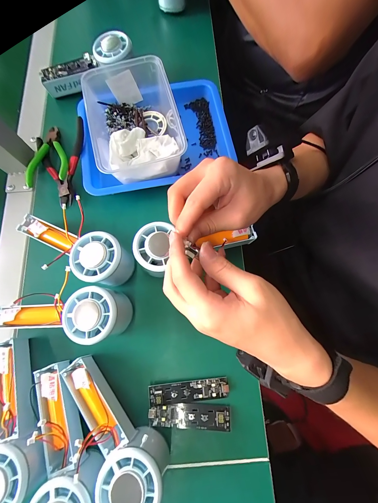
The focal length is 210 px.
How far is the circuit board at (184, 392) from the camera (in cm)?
25.1
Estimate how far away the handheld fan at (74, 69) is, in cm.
34.1
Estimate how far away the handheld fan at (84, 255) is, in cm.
26.8
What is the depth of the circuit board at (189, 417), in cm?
24.4
